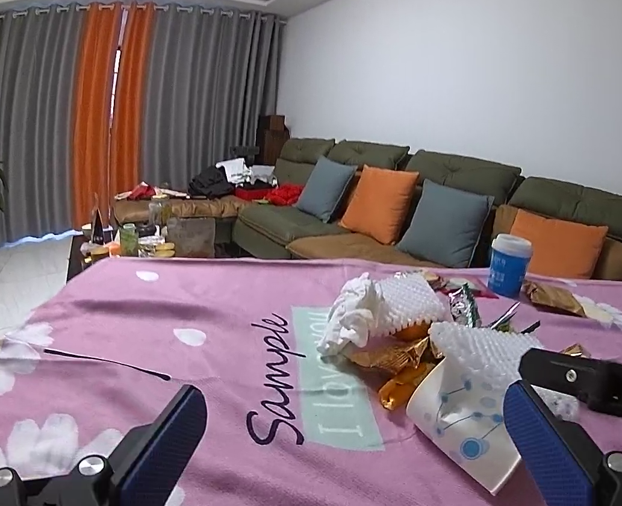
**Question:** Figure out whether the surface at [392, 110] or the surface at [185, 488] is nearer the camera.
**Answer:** surface at [185, 488]

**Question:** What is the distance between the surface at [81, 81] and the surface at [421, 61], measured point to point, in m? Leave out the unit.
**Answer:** 3.06

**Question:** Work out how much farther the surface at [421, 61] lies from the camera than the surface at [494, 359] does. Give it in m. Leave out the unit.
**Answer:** 2.04

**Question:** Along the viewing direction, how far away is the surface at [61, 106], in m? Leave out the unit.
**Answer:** 2.77

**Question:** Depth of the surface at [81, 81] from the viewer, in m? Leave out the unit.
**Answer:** 2.81

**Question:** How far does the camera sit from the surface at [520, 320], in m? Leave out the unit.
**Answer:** 0.37

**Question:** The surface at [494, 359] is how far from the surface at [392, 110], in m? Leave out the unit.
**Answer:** 2.60

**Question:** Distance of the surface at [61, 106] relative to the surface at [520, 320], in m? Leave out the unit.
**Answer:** 3.90

